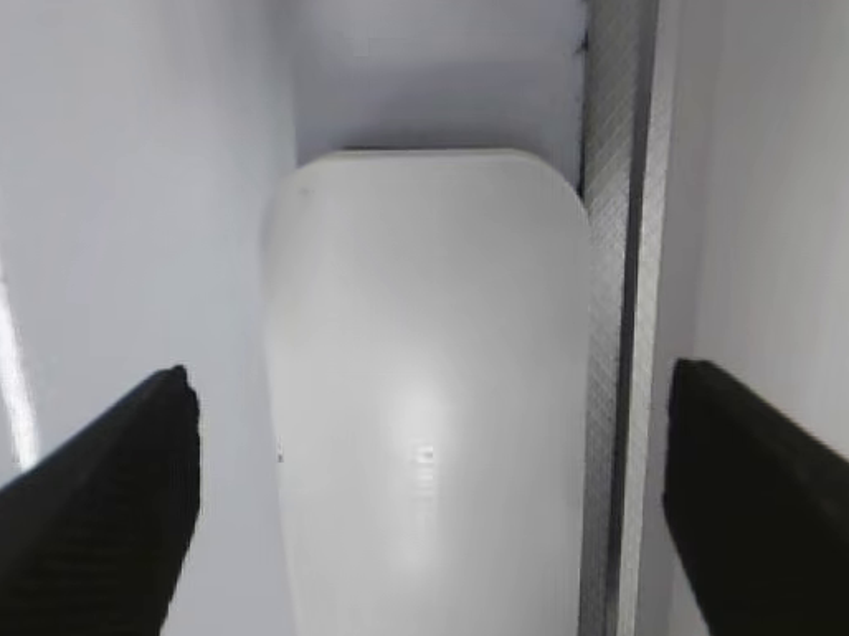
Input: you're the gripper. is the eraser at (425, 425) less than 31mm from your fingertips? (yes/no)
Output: no
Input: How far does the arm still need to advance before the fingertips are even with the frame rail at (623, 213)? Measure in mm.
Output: The frame rail at (623, 213) is 59mm ahead.
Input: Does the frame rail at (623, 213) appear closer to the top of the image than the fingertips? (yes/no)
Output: Yes.
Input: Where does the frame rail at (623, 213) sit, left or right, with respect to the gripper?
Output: From what I can see, right.
